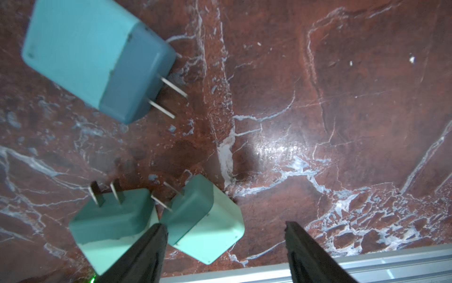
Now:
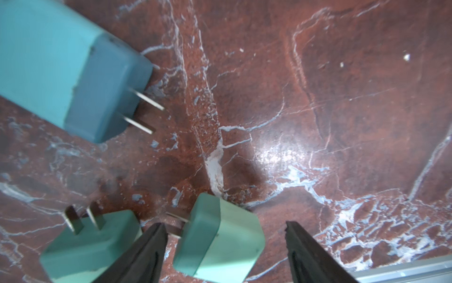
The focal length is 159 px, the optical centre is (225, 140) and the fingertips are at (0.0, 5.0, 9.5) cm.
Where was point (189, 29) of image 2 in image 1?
[212, 21]
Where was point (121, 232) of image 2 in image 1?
[140, 207]
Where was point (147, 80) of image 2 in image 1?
[170, 67]
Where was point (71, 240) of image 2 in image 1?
[95, 211]
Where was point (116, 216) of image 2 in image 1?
[135, 193]
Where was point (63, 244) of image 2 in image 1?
[89, 214]
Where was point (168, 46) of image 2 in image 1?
[191, 36]
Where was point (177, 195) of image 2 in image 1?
[189, 177]
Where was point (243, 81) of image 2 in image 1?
[258, 73]
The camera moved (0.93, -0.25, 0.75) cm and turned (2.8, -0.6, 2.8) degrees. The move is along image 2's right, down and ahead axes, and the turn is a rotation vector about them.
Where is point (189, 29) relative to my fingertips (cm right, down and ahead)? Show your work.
In image 1: (212, 21)
Lens distortion: small
Corrected for the turn = (212, 21) rotated by (-2.8, 0.6, -2.8) degrees = (209, 34)
Parallax in x = 209 - 189 = 20 px
Pixels from centre = 209 - 225 = -16 px
Depth = (focal length * move right - pixels from centre * move ahead) / parallax = (159 * 0.93 - (-16) * 0.75) / 20 = (147.87 - (-12)) / 20 = 159.87 / 20 = 8.0 cm
Right of the camera ≈ -1.8 cm
Down from the camera ≈ -5.2 cm
Offset = (right, down, depth) - fingertips = (-1.8, -5.2, 8.0) - (0.0, 5.0, 9.5) = (-1.8, -10.2, -1.5) cm
Between the fingers? no
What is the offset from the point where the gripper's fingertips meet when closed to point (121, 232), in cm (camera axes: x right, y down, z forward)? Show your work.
In image 1: (140, 207)
Lens distortion: small
Corrected for the turn = (140, 207) rotated by (-2.8, 0.6, -2.8) degrees = (144, 220)
Parallax in x = 144 - 121 = 23 px
Pixels from centre = 144 - 225 = -81 px
Depth = (focal length * move right - pixels from centre * move ahead) / parallax = (159 * 0.93 - (-81) * 0.75) / 23 = (147.87 - (-60.75)) / 23 = 208.62 / 23 = 9.1 cm
Right of the camera ≈ -6.0 cm
Down from the camera ≈ 4.9 cm
Offset = (right, down, depth) - fingertips = (-6.0, 4.9, 9.1) - (0.0, 5.0, 9.5) = (-6.0, -0.1, -0.4) cm
Between the fingers? no
